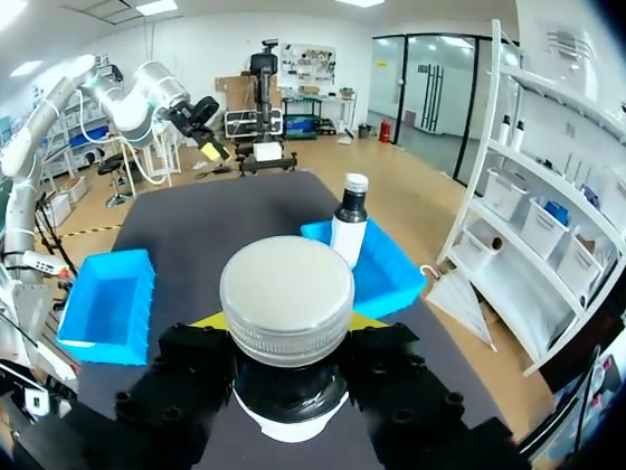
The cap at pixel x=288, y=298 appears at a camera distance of 71 millimeters.
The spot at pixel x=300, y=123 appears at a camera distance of 3891 millimeters.
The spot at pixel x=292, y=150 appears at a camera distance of 3413 millimeters.
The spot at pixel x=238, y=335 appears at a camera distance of 69 millimeters.
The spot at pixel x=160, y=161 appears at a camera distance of 2683 millimeters.
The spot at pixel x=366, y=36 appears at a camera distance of 3477 millimeters.
